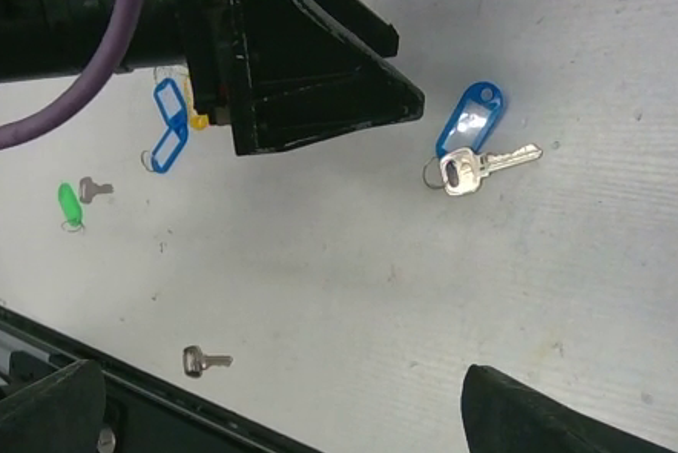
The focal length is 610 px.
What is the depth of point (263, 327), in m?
0.431
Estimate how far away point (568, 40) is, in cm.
29.6
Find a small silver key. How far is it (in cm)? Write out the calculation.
Position in the image: (462, 168)
Edges: (443, 178), (537, 147)
Size in the image = sqrt((537 - 443)**2 + (178 - 147)**2) = 99 px
True size ~ 5.2 cm
Distance = focal length * true size / size in the image = 610 * 5.2 / 99 = 32.0 cm
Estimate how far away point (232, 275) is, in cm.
44.8
